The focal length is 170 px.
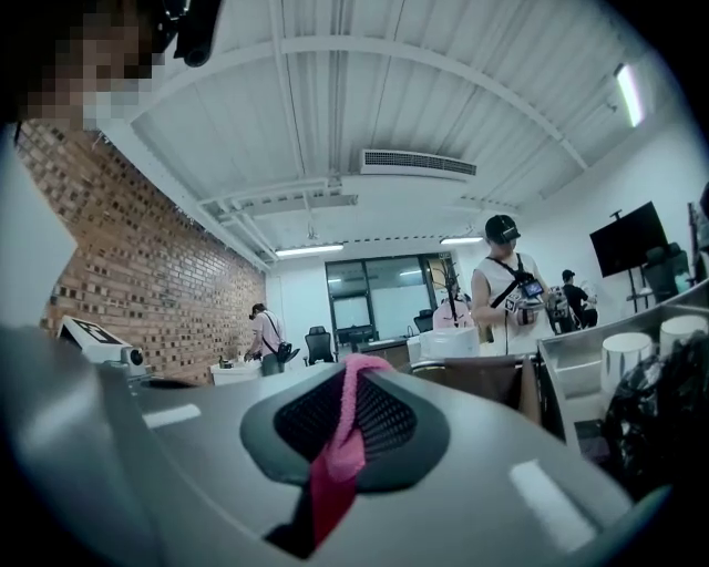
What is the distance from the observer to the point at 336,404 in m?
0.09

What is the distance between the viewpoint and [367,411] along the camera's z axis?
83 millimetres

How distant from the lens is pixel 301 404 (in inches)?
2.49

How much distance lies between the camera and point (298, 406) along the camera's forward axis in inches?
2.42

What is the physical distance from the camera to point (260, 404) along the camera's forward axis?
0.175 ft

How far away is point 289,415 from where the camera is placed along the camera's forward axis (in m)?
0.06

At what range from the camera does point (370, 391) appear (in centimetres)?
8.5
